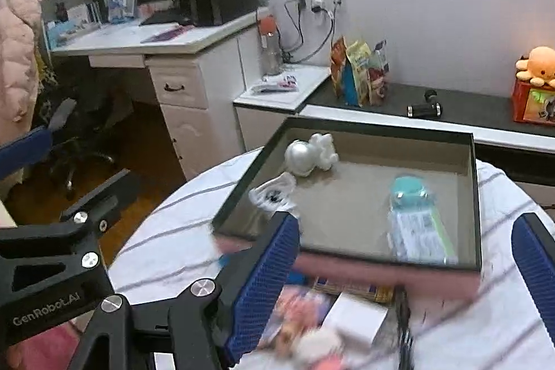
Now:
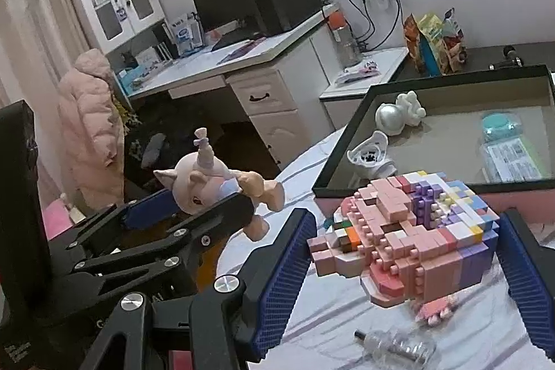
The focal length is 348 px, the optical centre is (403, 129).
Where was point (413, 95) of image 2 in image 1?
[329, 139]
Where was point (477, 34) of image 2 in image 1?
[401, 68]
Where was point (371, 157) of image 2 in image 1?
[275, 197]
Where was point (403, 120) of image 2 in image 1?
[313, 161]
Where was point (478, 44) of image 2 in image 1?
[401, 80]
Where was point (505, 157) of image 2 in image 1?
[413, 229]
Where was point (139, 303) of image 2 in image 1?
on the gripper
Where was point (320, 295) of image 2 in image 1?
hidden
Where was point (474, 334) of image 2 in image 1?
out of view
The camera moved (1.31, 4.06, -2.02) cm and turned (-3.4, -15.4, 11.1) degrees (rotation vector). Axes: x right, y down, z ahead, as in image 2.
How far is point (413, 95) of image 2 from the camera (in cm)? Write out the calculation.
Match in image 1: (329, 139)
Lens distortion: small
Without the rotation = (329, 139) rotated by (3.4, 15.4, -11.1) degrees = (424, 123)
Disparity in y = 123 - 95 = 28 px
Pixels from centre = 123 - 129 = -6 px
Depth = (focal length * move down - pixels from centre * move ahead) / disparity = (348 * 4.06 - (-6) * (-2.02)) / 28 = (1412.88 - 12.12) / 28 = 1400.76 / 28 = 50.0 cm
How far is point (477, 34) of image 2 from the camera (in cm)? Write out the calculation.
Match in image 1: (401, 68)
Lens distortion: small
Without the rotation = (401, 68) rotated by (3.4, 15.4, -11.1) degrees = (482, 37)
Disparity in x = 482 - 477 = 5 px, too small to triangulate
Depth by eye ~ 144.6 cm
